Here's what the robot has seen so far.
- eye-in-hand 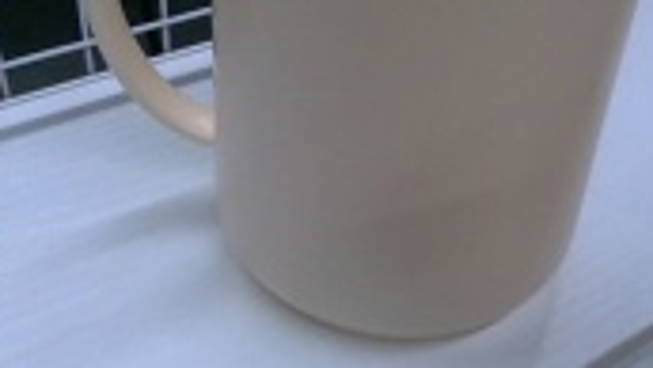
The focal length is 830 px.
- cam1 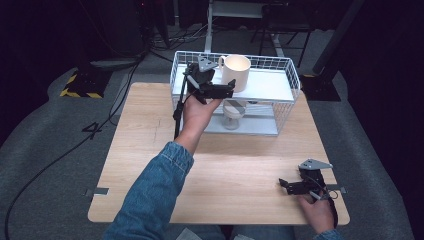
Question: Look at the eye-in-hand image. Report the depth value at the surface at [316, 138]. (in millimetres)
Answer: 142

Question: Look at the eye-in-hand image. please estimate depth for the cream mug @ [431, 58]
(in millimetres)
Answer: 126

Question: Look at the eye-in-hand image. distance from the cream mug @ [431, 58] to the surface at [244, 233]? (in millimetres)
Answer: 65

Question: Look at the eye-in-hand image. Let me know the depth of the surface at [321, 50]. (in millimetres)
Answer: 131

